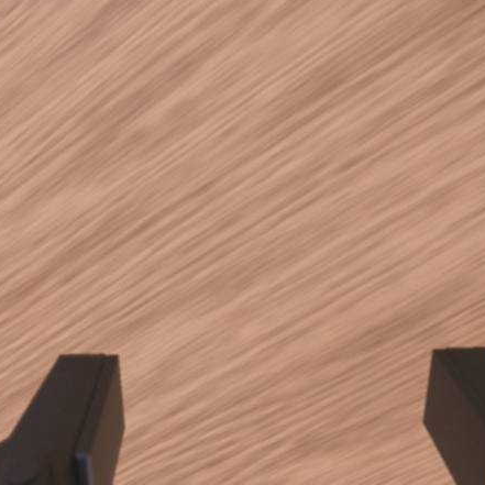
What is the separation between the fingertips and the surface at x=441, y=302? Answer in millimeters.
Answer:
136mm.
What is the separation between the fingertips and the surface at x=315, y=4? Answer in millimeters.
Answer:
144mm.
